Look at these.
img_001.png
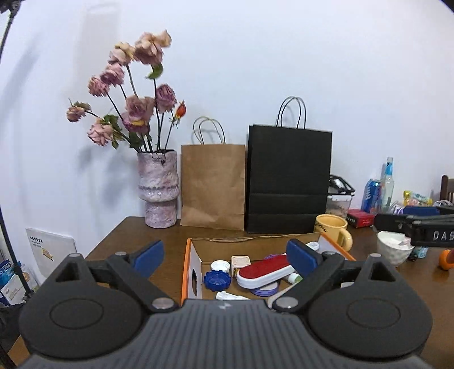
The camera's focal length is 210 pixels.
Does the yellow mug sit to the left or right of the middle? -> Right.
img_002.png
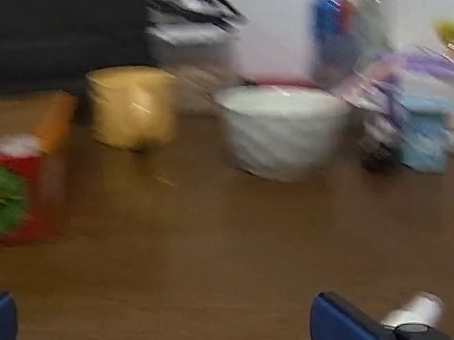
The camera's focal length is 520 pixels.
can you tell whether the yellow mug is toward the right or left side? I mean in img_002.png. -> Left.
